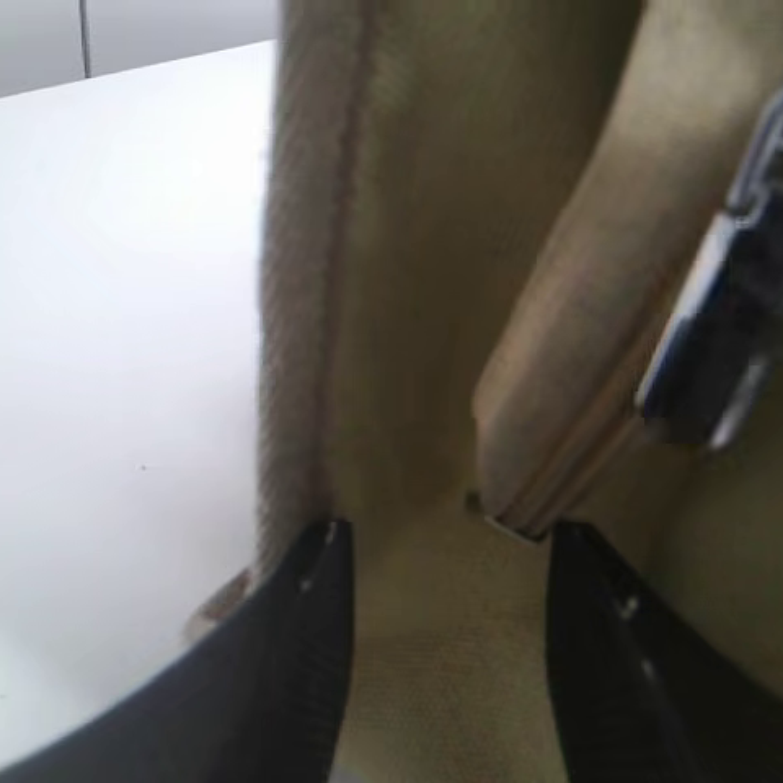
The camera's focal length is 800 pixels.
[INFO] the silver zipper @ (746, 312) distance to camera (cm): 7.9
[INFO] Tool tip up/down in camera frame to the silver zipper @ (746, 312): up
[INFO] the silver zipper @ (746, 312) left-right offset (cm; positive means left): -2.8
